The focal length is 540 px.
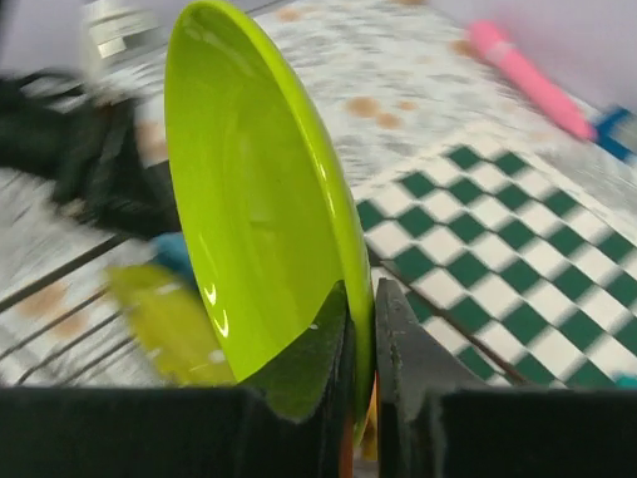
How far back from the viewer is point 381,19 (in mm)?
790

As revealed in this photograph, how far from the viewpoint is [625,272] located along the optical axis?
51.8 cm

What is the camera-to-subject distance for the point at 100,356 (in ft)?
1.540

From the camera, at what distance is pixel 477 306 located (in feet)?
1.626

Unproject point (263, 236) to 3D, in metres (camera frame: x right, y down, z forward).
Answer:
(-0.021, -0.001, 0.215)

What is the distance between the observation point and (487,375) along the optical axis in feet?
1.489

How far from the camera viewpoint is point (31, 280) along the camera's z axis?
20.32 inches

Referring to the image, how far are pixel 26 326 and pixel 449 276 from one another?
0.378 metres

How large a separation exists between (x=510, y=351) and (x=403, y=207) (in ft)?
0.607

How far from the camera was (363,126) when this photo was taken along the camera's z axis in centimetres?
64.6

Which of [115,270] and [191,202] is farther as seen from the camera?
[115,270]

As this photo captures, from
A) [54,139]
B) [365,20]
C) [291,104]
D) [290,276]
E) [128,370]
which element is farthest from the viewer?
[365,20]

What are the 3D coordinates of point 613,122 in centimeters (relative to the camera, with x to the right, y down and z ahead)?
(36.0, -14.2, 62.4)

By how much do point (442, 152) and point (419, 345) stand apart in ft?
1.810

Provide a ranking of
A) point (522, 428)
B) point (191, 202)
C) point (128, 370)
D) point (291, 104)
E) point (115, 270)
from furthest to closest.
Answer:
point (128, 370)
point (115, 270)
point (191, 202)
point (291, 104)
point (522, 428)

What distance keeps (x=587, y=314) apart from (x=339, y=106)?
0.372m

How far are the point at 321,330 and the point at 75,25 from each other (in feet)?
2.502

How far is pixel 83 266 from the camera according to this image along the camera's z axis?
0.525 meters

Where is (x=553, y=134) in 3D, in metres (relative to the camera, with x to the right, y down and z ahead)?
(0.291, -0.129, 0.642)

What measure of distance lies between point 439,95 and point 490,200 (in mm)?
180

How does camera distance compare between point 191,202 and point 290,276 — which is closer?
point 290,276

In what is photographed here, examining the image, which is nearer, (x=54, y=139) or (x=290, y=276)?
(x=290, y=276)

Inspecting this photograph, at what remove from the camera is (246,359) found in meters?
0.221
